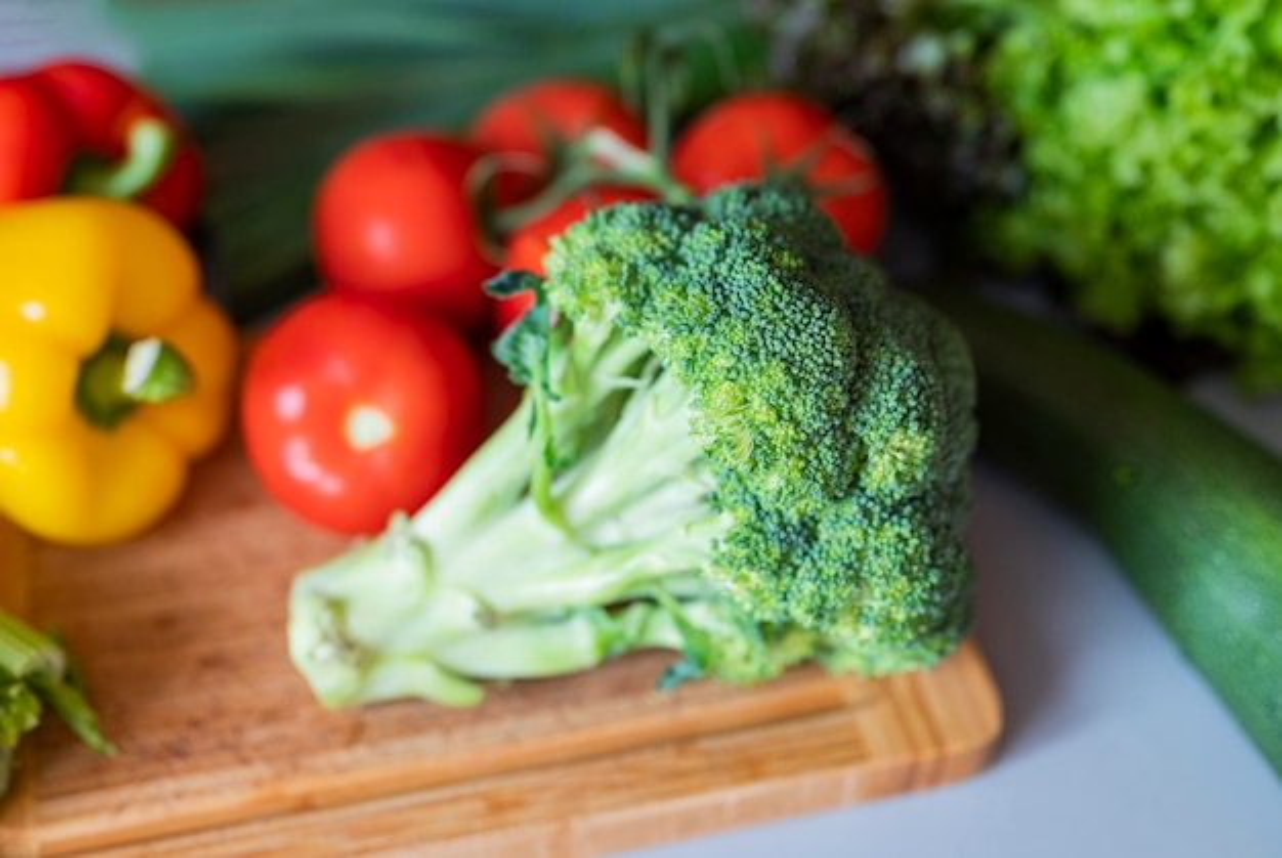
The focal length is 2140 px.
The tomato stem at pixel x=594, y=173 is how far from the broccoli stem at pixel x=521, y=553 in mm? Answer in JSON. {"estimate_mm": 149}
Could you work out the distance between the red tomato at pixel x=359, y=410 and the yellow pepper stem at pixel x=130, y=377 in mm? Answer in JSON. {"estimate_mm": 64}
Checking: how far is the yellow pepper stem at pixel x=130, y=377 from my camera right now in mm? Answer in JSON. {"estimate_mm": 591}
distance from camera to the broccoli stem at pixel x=521, y=553 in mm? Answer in JSON. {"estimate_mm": 571}
Compute the depth of the red tomato at pixel x=359, y=410 in camera coordinates. Give it in mm. Answer in JSON. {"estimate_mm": 608}
Is the separation between the surface at x=474, y=222 and the camera under 1000 mm? Answer in JSON. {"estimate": true}
